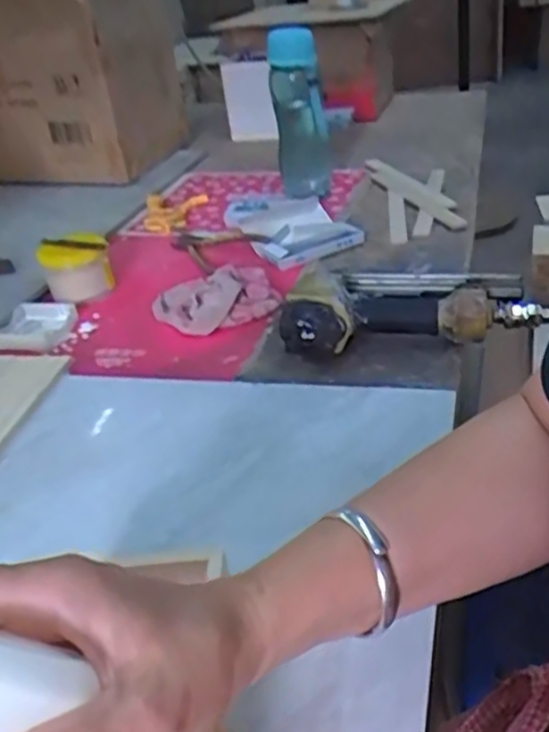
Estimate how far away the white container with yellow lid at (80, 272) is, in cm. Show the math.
Edge pixels: (40, 267), (111, 267)
Actual span ≈ 8.6 cm
Span in the image = 111 - 40 = 71 px
Focal length ≈ 710 px
Distance from the camera = focal length * actual span / span in the image = 710 * 8.6 / 71 = 86.0 cm
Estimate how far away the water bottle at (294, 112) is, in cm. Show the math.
Edge pixels: (287, 26), (309, 196)
Actual span ≈ 25.3 cm
Span in the image = sqrt((309 - 287)^2 + (196 - 26)^2) = 171 px
Distance from the camera = focal length * actual span / span in the image = 710 * 25.3 / 171 = 105.0 cm
